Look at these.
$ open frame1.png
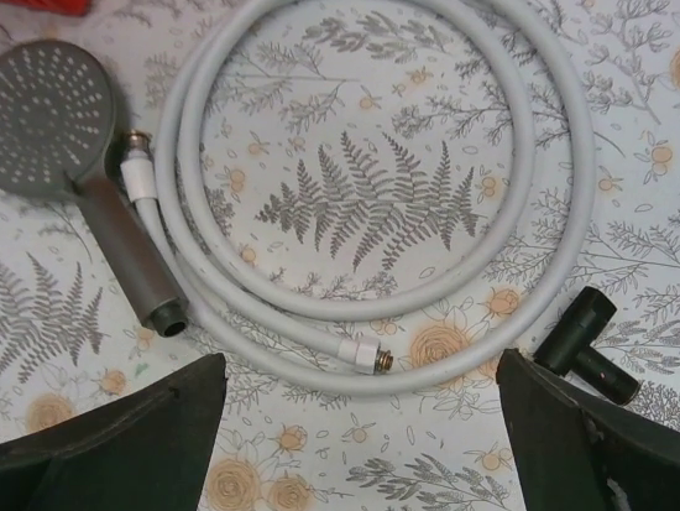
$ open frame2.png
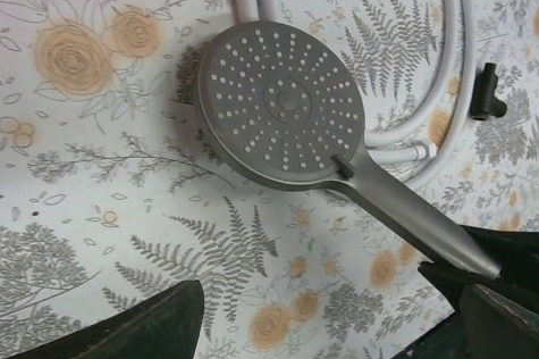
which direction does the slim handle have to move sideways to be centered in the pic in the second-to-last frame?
right
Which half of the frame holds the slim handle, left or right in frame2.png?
right
